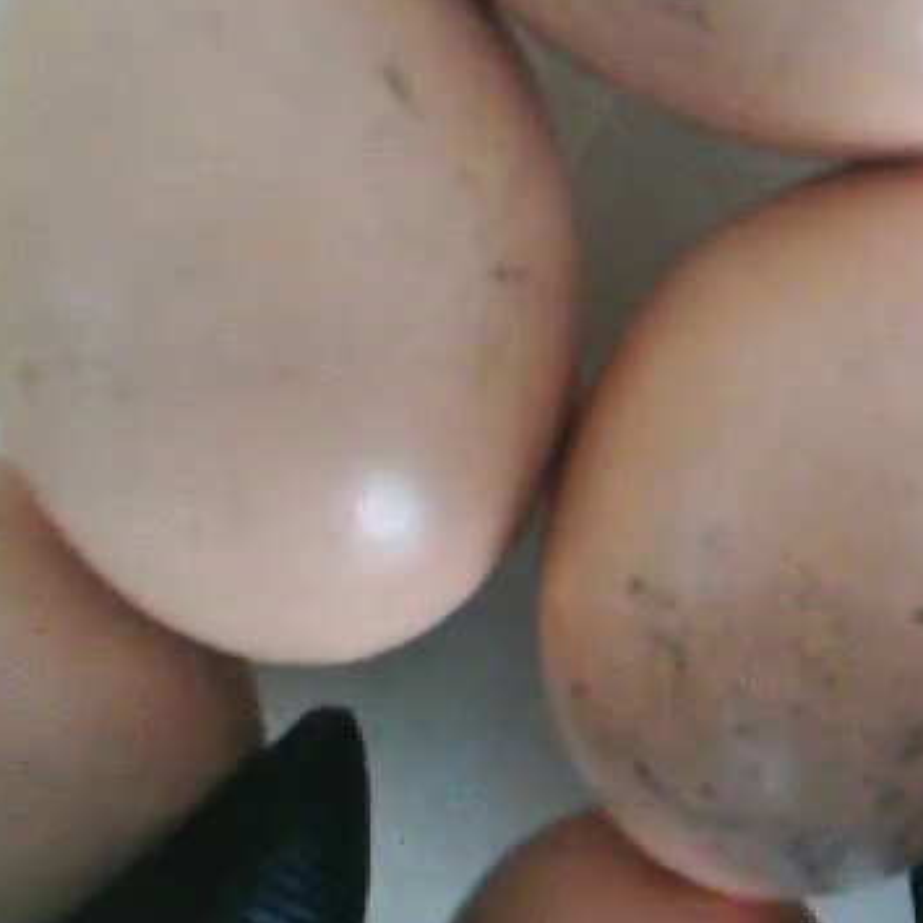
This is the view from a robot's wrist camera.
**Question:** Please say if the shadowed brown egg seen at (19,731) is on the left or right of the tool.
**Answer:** left

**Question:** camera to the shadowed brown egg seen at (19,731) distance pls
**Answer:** 89 mm

